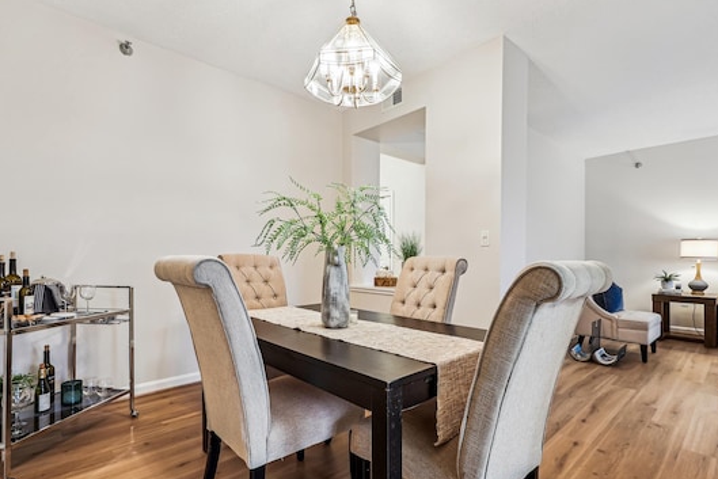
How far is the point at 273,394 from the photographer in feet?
4.96

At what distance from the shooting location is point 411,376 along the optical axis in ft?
3.47

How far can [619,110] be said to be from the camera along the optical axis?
3932 mm

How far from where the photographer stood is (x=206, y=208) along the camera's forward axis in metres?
3.14

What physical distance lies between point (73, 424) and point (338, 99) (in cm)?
245

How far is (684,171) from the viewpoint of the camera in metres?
4.90

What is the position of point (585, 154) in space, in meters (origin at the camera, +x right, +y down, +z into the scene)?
(3.27, -1.22, 5.56)

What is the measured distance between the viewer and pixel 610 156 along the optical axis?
18.1 ft

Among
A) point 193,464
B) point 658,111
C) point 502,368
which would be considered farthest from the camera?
point 658,111

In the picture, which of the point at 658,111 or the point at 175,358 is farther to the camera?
the point at 658,111

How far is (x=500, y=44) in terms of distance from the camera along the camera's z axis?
107 inches

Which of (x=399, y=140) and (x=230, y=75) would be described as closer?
(x=230, y=75)

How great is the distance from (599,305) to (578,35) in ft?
8.38

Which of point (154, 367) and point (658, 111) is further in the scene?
point (658, 111)

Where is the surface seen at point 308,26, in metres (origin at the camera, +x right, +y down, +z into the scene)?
(-0.33, -1.42, 2.67)

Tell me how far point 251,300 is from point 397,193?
3798 millimetres

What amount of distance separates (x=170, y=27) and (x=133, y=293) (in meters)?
1.80

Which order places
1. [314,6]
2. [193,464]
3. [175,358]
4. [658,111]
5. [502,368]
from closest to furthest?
[502,368] < [193,464] < [314,6] < [175,358] < [658,111]

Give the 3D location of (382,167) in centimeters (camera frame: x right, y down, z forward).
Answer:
(35, -106, 580)

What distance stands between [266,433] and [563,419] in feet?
6.39

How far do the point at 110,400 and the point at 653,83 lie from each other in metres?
4.67

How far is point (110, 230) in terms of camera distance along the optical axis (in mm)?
2690

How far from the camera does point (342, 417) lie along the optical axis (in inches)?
57.7
